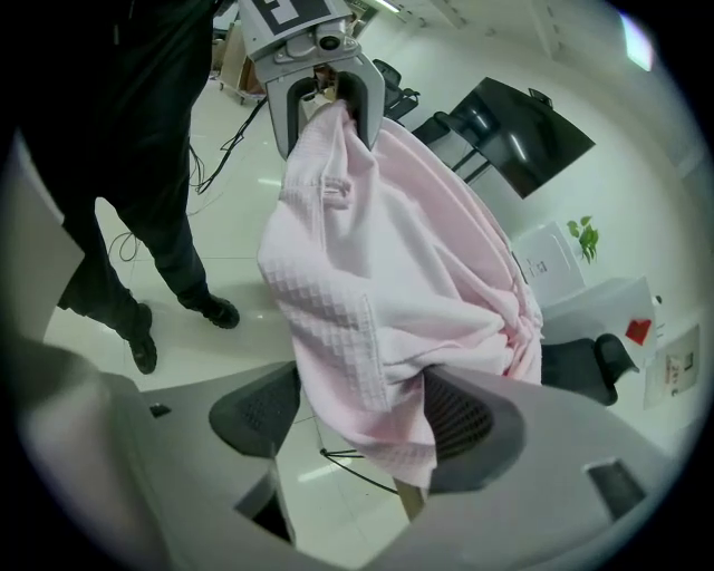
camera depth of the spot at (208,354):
50.5 centimeters.
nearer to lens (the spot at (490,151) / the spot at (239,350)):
The spot at (239,350).
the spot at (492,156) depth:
112.8 centimeters.
